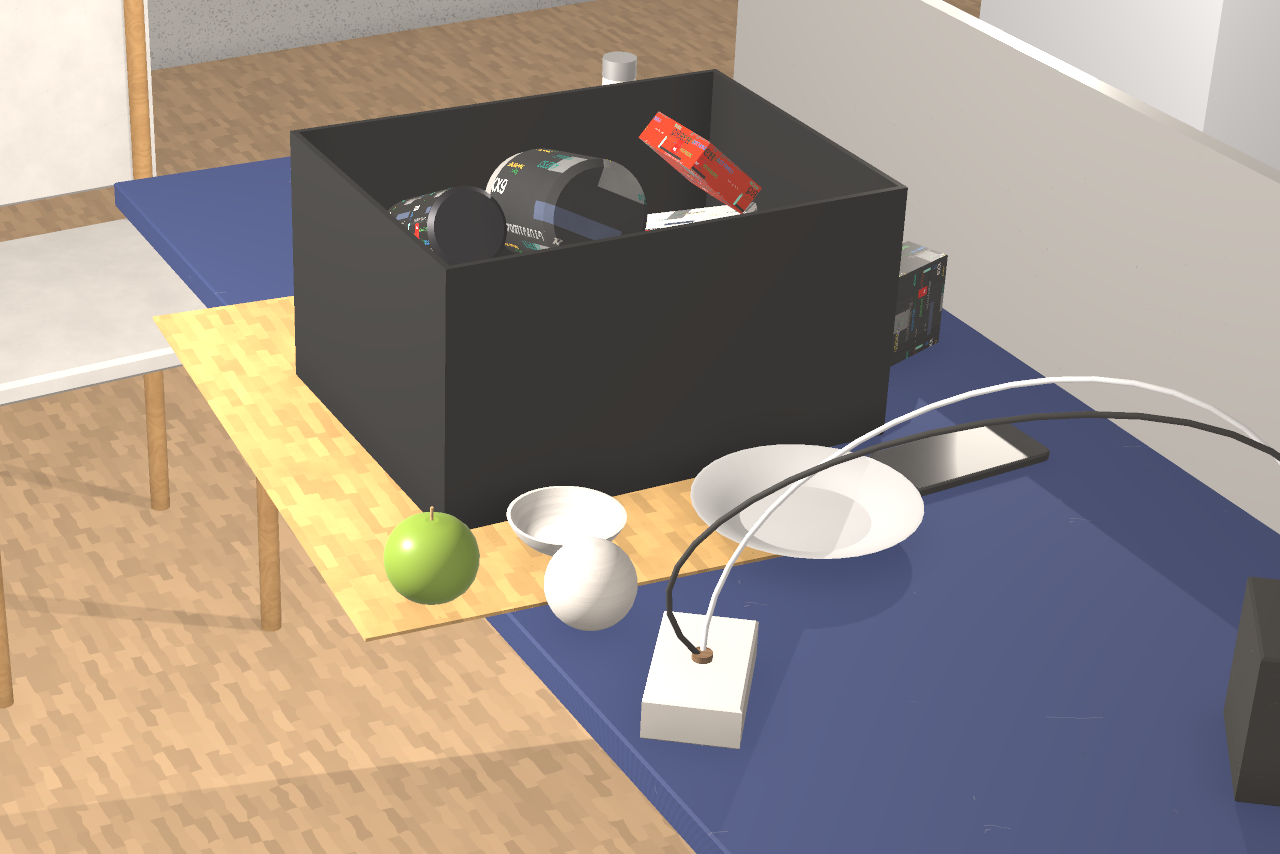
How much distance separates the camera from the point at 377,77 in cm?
534.4

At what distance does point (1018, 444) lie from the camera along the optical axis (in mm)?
2028

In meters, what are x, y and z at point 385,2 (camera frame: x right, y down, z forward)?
(-0.575, -0.959, 5.572)

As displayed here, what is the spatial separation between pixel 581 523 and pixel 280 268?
552 millimetres

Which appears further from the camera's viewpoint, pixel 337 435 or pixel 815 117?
pixel 815 117

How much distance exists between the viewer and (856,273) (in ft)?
6.417

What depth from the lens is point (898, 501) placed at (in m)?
1.915

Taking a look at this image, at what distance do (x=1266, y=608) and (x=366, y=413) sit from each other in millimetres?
731

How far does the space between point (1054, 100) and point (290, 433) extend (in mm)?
787

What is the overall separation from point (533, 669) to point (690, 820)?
22.4cm

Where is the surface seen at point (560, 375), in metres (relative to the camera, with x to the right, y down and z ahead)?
(-0.060, -0.039, 1.856)

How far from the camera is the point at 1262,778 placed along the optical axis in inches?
62.92

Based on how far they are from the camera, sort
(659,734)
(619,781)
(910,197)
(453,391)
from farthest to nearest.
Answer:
1. (619,781)
2. (910,197)
3. (453,391)
4. (659,734)

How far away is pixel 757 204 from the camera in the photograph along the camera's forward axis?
214.5cm

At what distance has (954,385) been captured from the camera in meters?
2.139

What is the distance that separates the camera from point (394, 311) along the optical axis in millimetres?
1870

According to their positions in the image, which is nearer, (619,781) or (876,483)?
(876,483)
